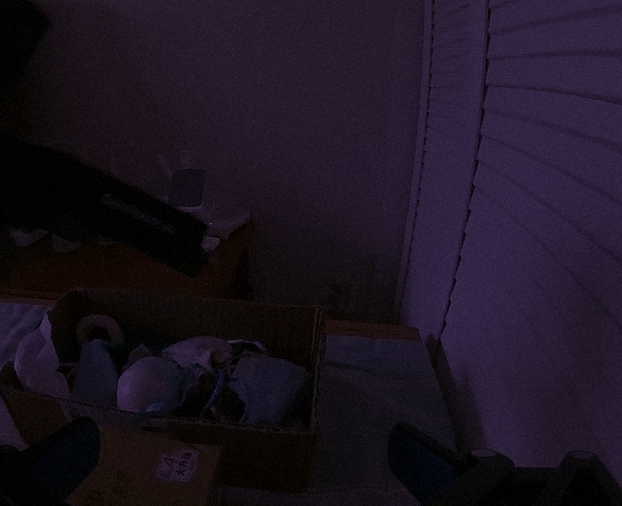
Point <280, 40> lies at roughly 85 cm from the camera.
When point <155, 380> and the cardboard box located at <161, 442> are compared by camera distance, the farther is point <155, 380>.
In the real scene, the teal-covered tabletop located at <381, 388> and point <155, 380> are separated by 20 cm, point to point.
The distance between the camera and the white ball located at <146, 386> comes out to 26 cm.
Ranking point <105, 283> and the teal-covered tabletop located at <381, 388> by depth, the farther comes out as point <105, 283>.
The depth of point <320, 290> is 105 cm.
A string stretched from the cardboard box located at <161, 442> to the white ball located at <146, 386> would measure 5 cm.
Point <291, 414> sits 30 cm from the camera.
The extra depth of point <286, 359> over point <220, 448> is 14 cm.
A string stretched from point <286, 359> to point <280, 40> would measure 71 cm.
